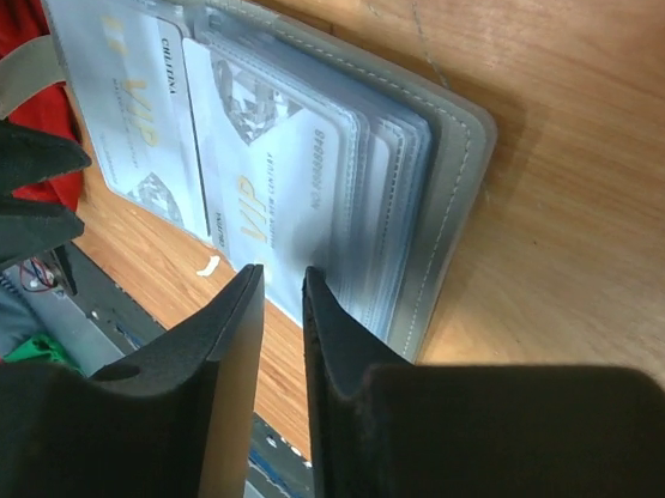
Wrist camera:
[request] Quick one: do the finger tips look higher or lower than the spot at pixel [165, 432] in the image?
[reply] The finger tips are higher in the image.
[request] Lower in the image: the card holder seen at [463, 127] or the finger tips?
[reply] The finger tips are lower in the image.
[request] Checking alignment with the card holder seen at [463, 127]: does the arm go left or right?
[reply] I'd say right.
